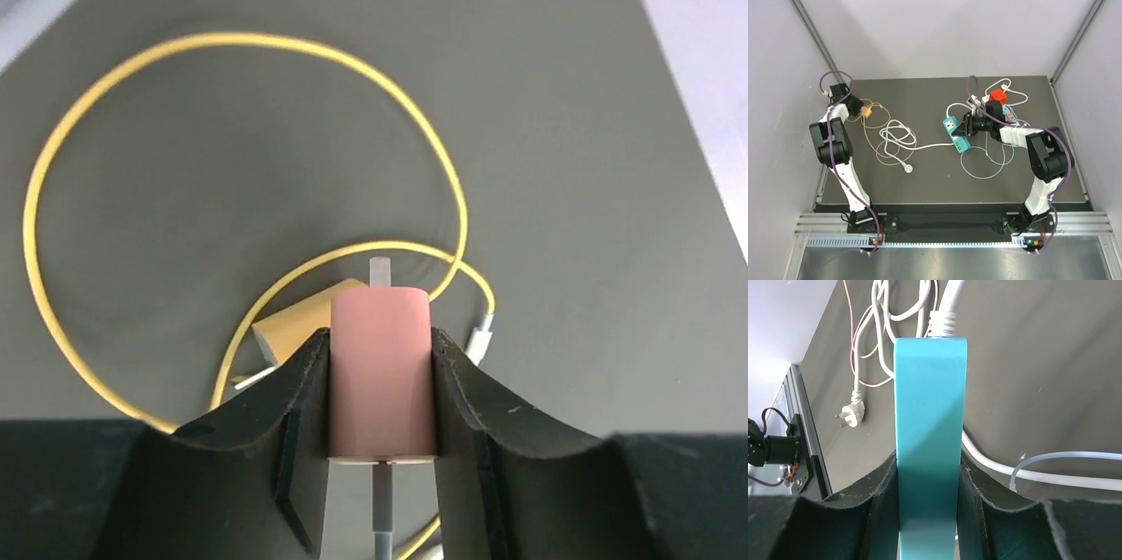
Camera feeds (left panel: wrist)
distance camera to the pink plug at (382, 378) (metres): 0.12
the spot at (739, 386) camera distance (metres): 0.39
measured depth of the spot at (202, 138) (metres): 0.16
the spot at (504, 383)-the spot at (466, 180) closer to camera: spot at (466, 180)
camera-to-spot at (222, 98) distance (metres): 0.16
